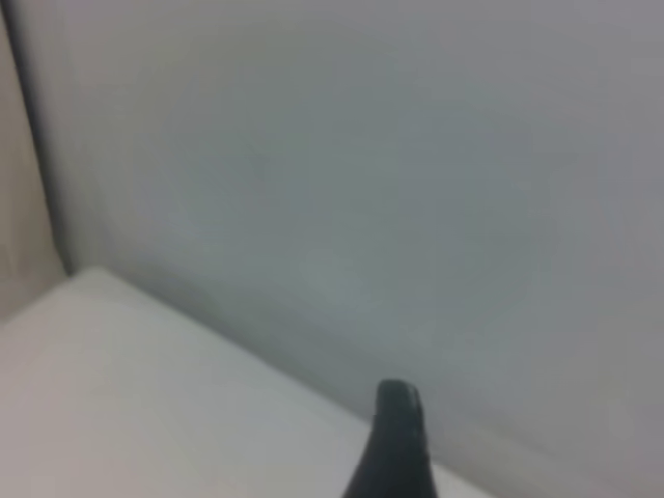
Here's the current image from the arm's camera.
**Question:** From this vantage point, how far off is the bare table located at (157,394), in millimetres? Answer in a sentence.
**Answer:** In camera coordinates, the bare table located at (157,394) has a depth of 924 mm.

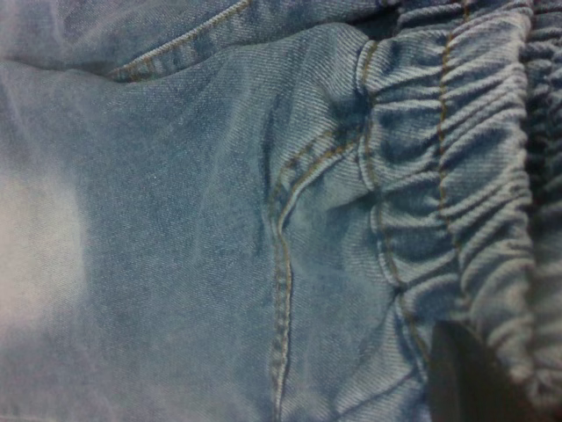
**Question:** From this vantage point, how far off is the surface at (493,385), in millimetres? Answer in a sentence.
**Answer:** In camera coordinates, the surface at (493,385) has a depth of 96 mm.

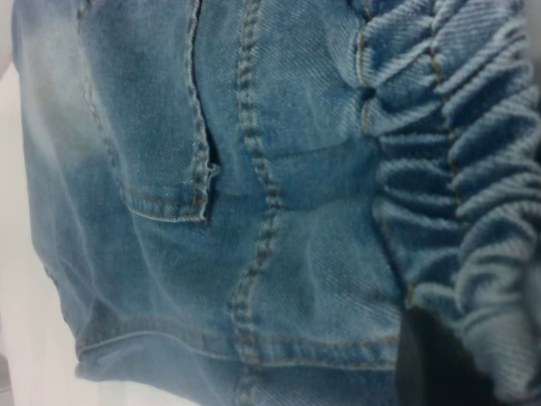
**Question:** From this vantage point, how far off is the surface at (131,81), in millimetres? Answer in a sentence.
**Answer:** In camera coordinates, the surface at (131,81) has a depth of 259 mm.

